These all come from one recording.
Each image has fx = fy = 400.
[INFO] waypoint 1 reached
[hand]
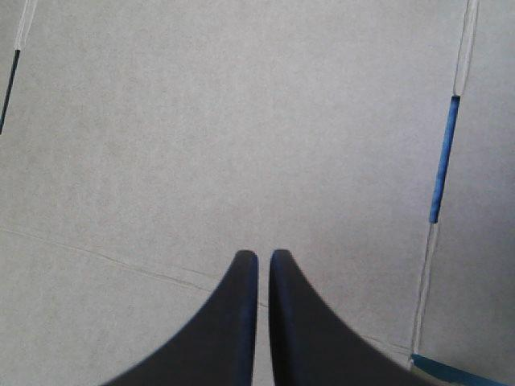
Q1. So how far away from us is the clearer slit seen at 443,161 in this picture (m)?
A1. 0.192 metres.

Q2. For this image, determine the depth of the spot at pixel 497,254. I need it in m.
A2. 0.181 metres.

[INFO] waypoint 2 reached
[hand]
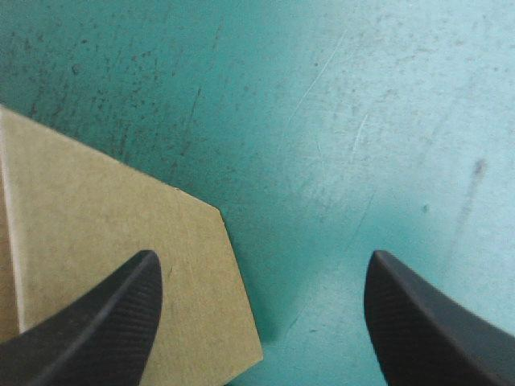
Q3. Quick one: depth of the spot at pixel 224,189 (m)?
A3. 0.288 metres.

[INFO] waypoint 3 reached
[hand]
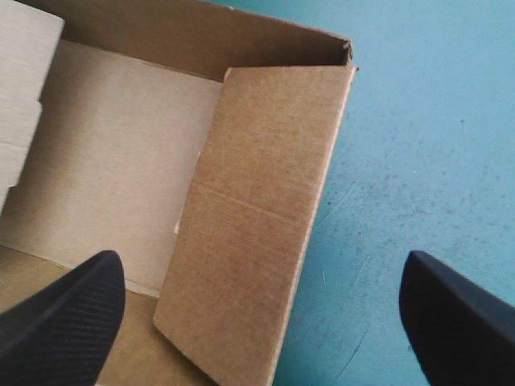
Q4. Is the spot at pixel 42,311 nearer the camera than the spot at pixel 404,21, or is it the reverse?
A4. The spot at pixel 42,311.

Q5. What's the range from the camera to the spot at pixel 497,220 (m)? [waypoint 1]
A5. 0.183 metres.

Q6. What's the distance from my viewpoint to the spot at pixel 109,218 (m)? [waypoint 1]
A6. 0.242 metres.

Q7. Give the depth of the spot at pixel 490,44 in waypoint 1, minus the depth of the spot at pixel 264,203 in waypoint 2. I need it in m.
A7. -0.087 metres.

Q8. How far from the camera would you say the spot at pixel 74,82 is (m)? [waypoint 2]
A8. 0.335 metres.

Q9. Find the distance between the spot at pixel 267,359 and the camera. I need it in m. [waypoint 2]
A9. 0.271 metres.

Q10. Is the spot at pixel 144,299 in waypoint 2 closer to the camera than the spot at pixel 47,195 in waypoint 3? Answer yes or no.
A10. Yes.

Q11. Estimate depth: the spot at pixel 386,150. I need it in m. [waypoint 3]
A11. 0.307 metres.

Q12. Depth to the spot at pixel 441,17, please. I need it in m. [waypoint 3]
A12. 0.319 metres.

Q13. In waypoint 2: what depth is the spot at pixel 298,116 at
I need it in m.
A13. 0.272 metres.

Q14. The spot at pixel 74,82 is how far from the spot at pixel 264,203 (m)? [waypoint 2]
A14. 0.194 metres.

